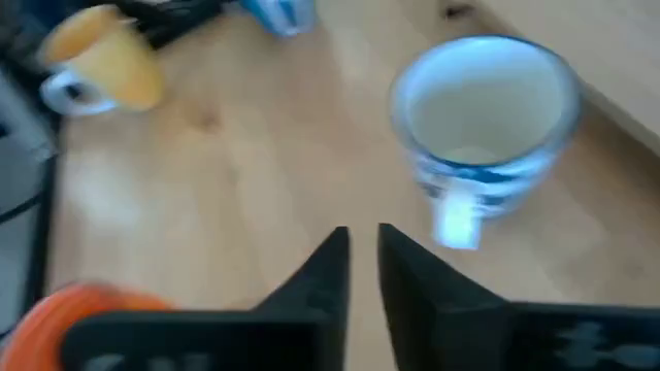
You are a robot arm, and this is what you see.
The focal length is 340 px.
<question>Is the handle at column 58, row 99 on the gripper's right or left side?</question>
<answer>Left, as far as I can tell.</answer>
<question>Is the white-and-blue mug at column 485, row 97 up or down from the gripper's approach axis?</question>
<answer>Shift up.</answer>
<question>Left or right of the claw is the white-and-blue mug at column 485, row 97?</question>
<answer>The white-and-blue mug at column 485, row 97? right.</answer>
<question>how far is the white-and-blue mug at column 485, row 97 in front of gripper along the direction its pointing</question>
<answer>Approx. 3.9 in.</answer>
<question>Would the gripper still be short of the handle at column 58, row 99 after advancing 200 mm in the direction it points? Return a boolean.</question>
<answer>True</answer>
